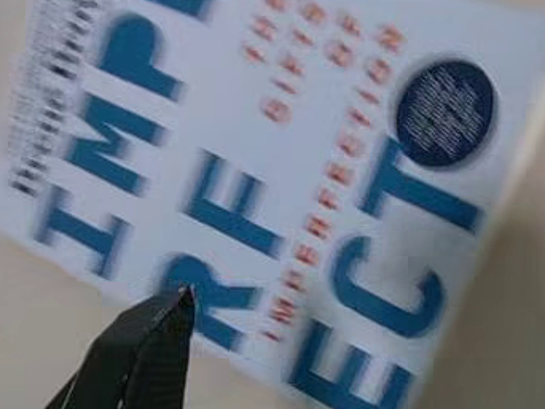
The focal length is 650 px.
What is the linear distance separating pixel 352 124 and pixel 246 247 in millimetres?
53

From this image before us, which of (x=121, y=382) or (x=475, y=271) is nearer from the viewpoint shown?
(x=121, y=382)

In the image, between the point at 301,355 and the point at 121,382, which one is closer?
the point at 121,382

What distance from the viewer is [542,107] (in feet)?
0.631

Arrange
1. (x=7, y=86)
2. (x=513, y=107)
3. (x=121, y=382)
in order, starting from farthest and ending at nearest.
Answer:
1. (x=7, y=86)
2. (x=513, y=107)
3. (x=121, y=382)

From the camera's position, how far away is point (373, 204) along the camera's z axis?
201mm

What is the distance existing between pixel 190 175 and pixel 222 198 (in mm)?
15

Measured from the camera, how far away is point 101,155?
245 millimetres

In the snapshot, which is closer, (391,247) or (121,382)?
(121,382)

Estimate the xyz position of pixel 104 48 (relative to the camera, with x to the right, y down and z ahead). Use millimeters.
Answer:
(-62, -58, 249)

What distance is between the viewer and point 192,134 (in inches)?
9.02

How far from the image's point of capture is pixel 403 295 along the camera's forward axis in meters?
0.199

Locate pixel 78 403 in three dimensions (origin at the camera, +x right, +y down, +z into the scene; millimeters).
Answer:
(-22, 23, 77)

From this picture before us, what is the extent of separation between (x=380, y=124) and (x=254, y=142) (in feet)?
0.140

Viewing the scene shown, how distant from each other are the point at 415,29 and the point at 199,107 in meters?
0.078

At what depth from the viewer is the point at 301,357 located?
20.6cm

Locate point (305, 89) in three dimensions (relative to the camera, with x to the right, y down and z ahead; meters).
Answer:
(0.011, -0.037, 0.212)

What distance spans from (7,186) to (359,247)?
147 millimetres

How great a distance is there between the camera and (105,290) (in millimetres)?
240

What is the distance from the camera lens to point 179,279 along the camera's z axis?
0.744 feet

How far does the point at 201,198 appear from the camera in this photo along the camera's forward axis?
22.5cm

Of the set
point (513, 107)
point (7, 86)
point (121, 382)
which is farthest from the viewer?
point (7, 86)

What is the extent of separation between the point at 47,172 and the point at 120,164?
1.36 inches
